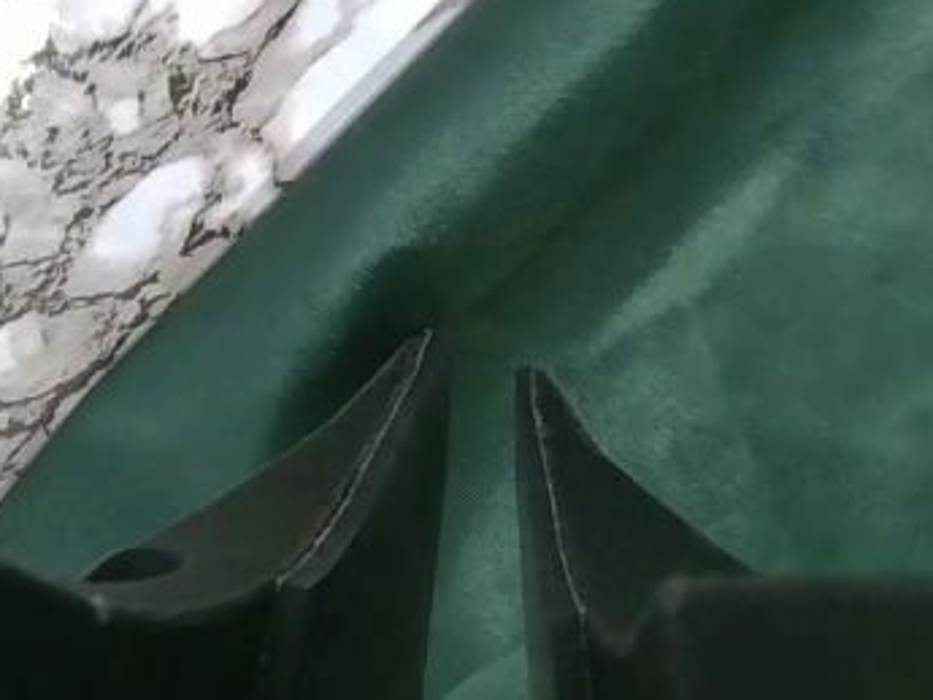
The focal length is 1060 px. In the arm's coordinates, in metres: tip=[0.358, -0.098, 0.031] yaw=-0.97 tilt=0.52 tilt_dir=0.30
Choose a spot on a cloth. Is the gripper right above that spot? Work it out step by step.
Cloth: at (901, 150)
Going straight down, the gripper lands at: (453, 351)
Offset right in the image ≈ 0.072 m
Offset up in the image ≈ 0.027 m
Image right, in the arm's axes = (cos(yaw), sin(yaw)) = (cos(-0.97), sin(-0.97)) = (0.565, -0.825)
Image up, in the arm's axes = (-sin(yaw), cos(yaw)) = (0.825, 0.565)
Move = offset right · image right + offset up · image up = 0.072 · (0.565, -0.825) + 0.027 · (0.825, 0.565) = (0.063, -0.044) m
Target = tip + move = (0.358, -0.098) + (0.063, -0.044) = (0.421, -0.142) m
Length of the move = √(0.063² + (-0.044)²) = 0.077 m
Lined up (within 0.02 m)? 0.077 ≥ 0.02, so no
